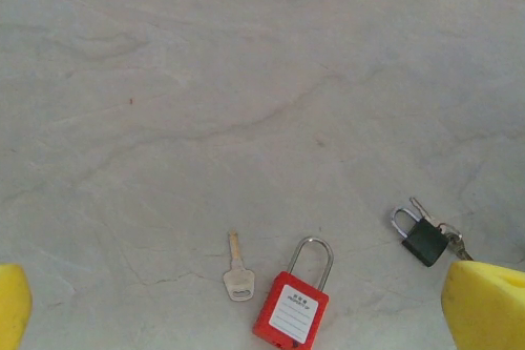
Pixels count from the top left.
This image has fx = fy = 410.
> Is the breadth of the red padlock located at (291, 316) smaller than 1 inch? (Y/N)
N
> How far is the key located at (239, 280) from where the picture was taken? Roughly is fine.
12 inches
